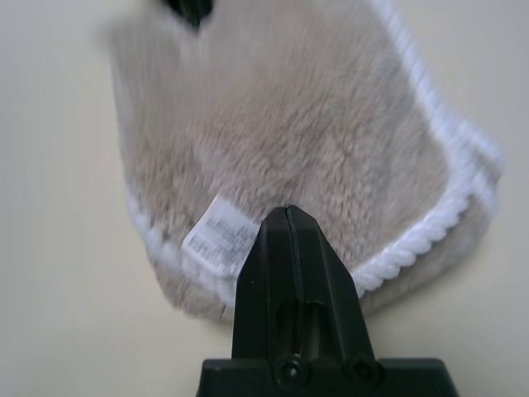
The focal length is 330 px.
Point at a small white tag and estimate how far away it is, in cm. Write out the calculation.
Position in the image: (221, 240)
Edges: (204, 265), (241, 212)
Span in the image = sqrt((241 - 204)^2 + (265 - 212)^2) = 65 px
Real span ≈ 2.6 cm
Distance = focal length * real span / span in the image = 330 * 2.6 / 65 = 13.2 cm
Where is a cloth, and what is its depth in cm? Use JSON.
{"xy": [302, 103], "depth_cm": 15.1}
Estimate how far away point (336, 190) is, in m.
0.140
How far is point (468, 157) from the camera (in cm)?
13.9
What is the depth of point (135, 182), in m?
0.150
